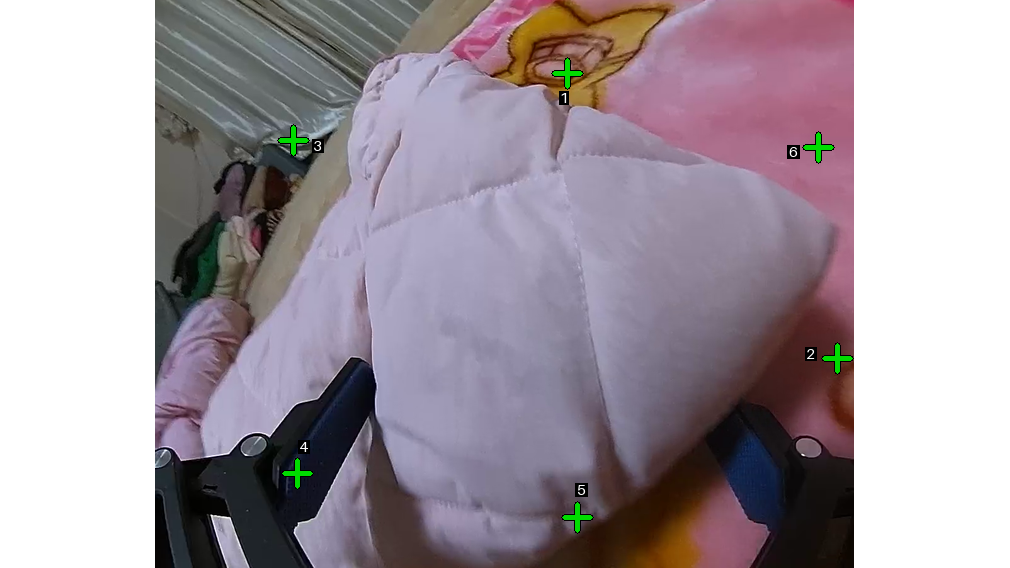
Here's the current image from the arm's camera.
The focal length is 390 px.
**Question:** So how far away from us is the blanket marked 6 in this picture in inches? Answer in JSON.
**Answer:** {"result_in": 3.6}

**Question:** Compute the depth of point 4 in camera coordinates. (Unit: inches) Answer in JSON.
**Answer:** {"result_in": 2.7}

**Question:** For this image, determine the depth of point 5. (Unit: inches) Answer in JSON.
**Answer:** {"result_in": 3.1}

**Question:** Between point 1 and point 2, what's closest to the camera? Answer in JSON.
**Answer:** {"result": "point 2"}

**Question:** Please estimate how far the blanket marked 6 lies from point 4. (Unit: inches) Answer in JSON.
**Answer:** {"result_in": 6.9}

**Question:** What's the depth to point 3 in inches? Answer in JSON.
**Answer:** {"result_in": 82.6}

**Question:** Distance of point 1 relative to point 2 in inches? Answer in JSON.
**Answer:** {"result_in": 9.1}

